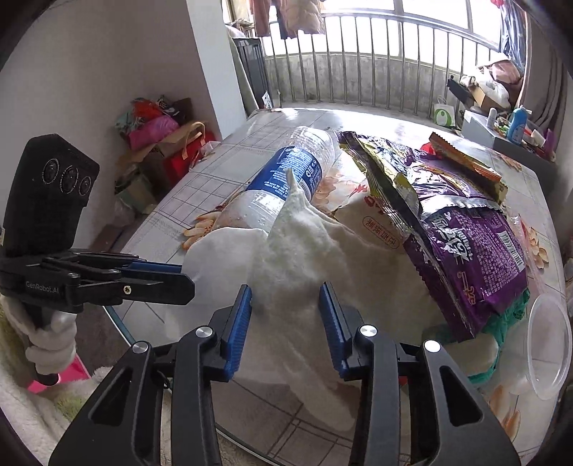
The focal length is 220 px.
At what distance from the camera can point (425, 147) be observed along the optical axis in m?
0.23

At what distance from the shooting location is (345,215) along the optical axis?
0.16m

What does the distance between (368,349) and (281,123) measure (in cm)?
49.5

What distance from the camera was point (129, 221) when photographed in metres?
1.16

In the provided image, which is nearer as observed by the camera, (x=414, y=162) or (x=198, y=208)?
(x=414, y=162)

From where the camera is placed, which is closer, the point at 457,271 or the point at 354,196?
the point at 457,271

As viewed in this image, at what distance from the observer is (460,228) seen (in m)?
0.10

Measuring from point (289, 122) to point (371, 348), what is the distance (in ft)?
1.62

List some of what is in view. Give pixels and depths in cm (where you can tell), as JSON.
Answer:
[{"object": "clear plastic cup", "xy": [552, 344]}, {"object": "bunched tissue", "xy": [287, 251], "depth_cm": 12.8}, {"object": "bottle", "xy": [294, 169]}]

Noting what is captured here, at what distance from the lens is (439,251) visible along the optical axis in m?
0.09

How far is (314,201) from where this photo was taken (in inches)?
10.31

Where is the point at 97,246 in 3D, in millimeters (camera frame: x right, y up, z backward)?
(-1263, -59, -1085)

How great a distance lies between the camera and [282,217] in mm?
139

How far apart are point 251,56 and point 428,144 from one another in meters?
1.75

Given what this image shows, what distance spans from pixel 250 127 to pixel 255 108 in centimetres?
114.7

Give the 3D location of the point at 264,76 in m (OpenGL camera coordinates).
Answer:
(-0.178, 1.373, -1.510)

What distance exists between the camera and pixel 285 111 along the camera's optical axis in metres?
0.52
